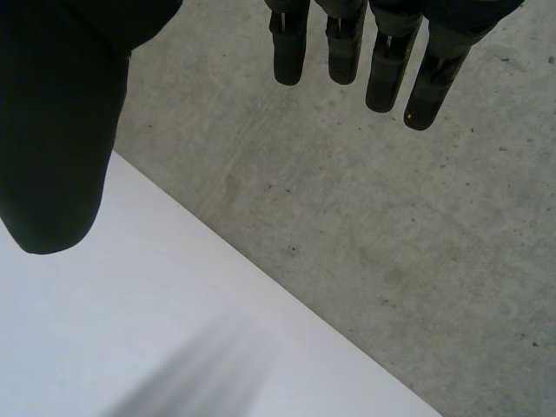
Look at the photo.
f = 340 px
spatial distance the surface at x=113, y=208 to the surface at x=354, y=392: 19.2 inches
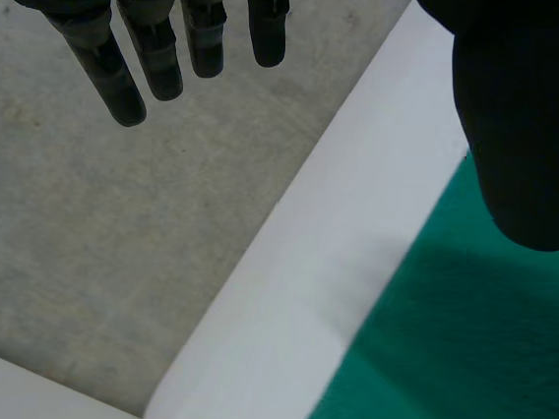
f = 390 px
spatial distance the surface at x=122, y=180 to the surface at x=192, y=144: 4.9 inches
